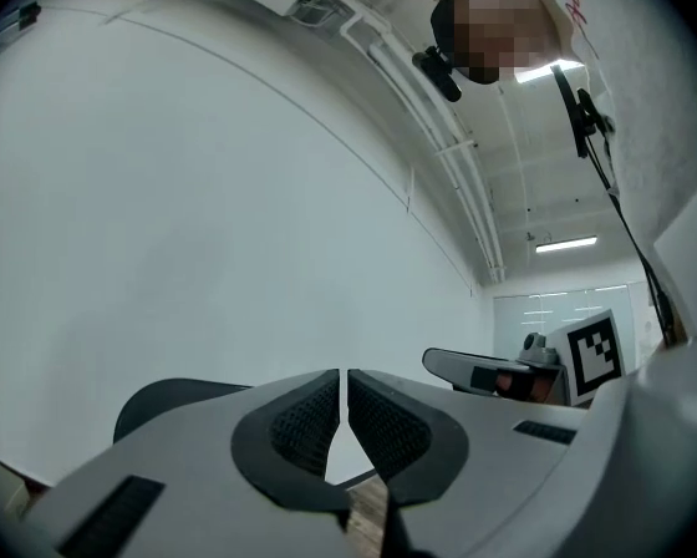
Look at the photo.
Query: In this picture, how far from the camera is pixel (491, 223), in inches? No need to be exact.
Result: Roughly 82 in
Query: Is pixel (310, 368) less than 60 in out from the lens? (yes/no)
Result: Yes
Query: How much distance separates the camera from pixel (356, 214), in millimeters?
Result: Roughly 1005 mm
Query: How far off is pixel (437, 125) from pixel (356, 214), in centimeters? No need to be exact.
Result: Roughly 117 cm
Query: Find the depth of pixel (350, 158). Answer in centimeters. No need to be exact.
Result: Roughly 103 cm
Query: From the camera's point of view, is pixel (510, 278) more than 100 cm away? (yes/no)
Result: Yes
